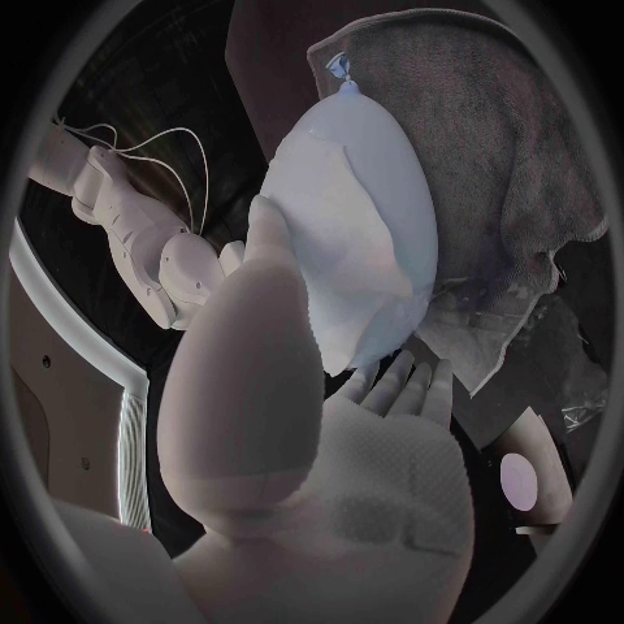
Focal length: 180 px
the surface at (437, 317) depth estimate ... 0.189 meters
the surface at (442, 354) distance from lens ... 0.205 meters
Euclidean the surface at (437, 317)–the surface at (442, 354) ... 0.050 meters
